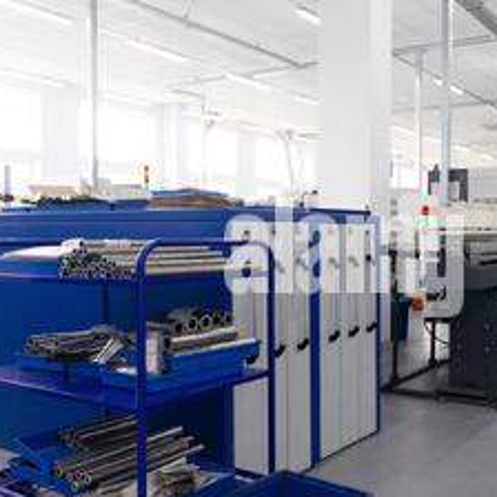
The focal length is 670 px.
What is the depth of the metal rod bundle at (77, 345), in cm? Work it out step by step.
Opposite edges: (24, 341), (130, 343)
True span ≈ 38.7 cm
Apparent span = √((130 − 24)² + (343 − 341)²) = 106 px
Depth = focal length × true span / apparent span = 670 × 38.7 / 106 = 244.6 cm
